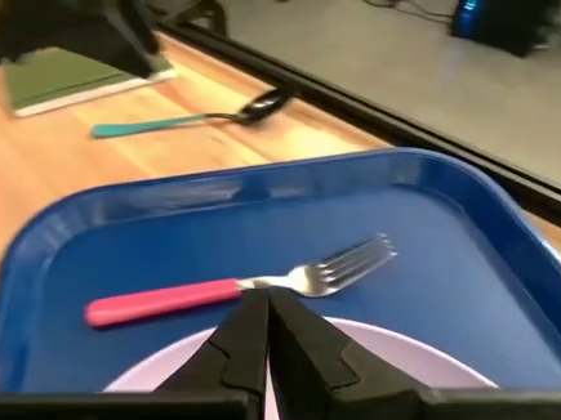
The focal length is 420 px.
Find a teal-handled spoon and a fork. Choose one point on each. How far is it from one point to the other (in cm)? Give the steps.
Teal-handled spoon: at (275, 98), depth ≈ 41.6 cm
Fork: at (317, 278), depth ≈ 27.8 cm
Offset in the image plane ≈ 16.5 cm
Depth offset = 41.6 - 27.8 = 13.8 cm
Distance = sqrt(offset in the image plane^2 + depth offset^2) = sqrt(16.5^2 + 13.8^2) = 21.5 cm
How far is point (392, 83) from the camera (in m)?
2.11
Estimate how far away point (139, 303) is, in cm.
25.9
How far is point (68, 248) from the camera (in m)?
0.30
